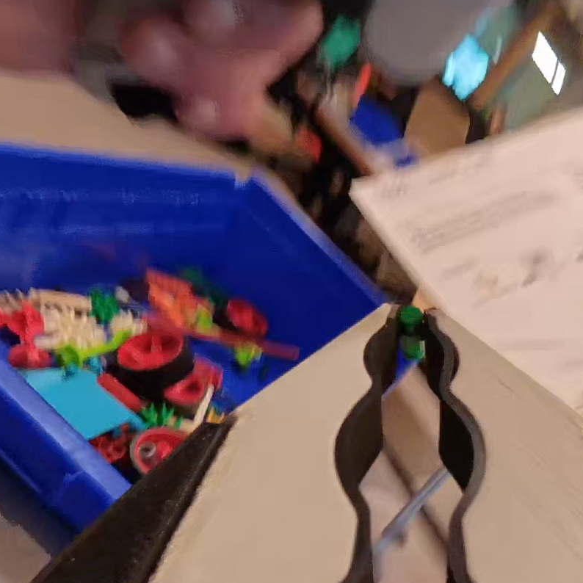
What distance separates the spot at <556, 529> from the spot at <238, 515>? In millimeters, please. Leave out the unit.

42

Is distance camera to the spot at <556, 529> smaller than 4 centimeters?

nope

